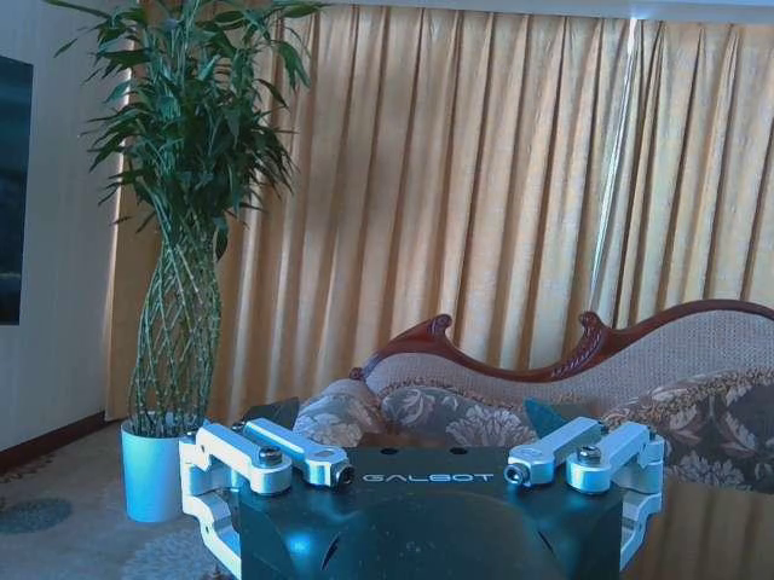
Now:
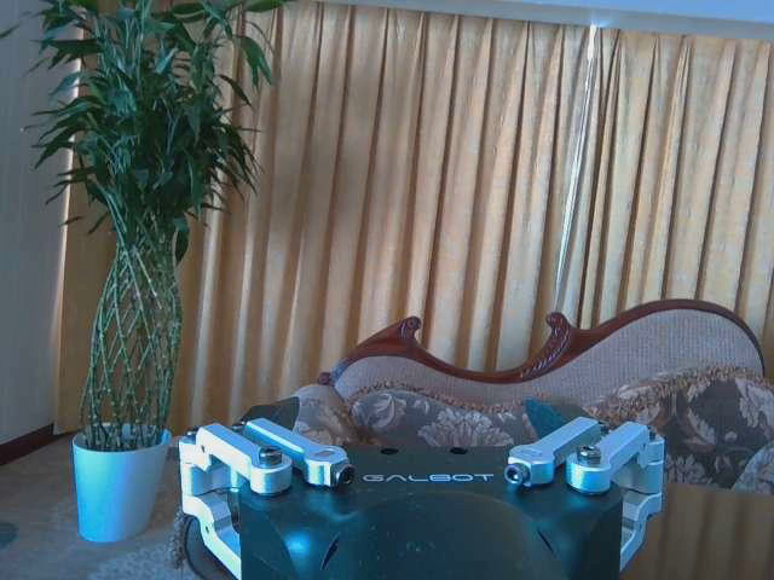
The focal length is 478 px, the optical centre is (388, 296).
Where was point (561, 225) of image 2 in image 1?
[598, 223]
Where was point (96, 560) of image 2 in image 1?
[141, 538]
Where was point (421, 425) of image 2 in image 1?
[449, 422]
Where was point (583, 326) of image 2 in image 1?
[619, 326]
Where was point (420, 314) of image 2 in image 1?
[452, 312]
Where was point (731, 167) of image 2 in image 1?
out of view
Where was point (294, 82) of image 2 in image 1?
[330, 84]
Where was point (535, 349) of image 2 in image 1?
[568, 349]
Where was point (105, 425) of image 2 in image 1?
[150, 413]
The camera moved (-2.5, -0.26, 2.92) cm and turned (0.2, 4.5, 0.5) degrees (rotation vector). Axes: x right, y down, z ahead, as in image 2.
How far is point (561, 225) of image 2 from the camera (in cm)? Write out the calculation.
Match in image 1: (598, 223)
Lens distortion: small
With the camera's turn undone = (598, 223) rotated by (-0.2, -4.5, -0.5) degrees = (554, 225)
Parallax in x = 554 - 561 = -7 px, too small to triangulate
Depth ≈ 233.8 cm
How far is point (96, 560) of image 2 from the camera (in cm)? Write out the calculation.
Match in image 1: (141, 538)
Lens distortion: small
With the camera's turn undone = (141, 538) rotated by (-0.2, -4.5, -0.5) degrees = (93, 554)
Parallax in y = 554 - 560 = -6 px, too small to triangulate
Depth ≈ 159.5 cm
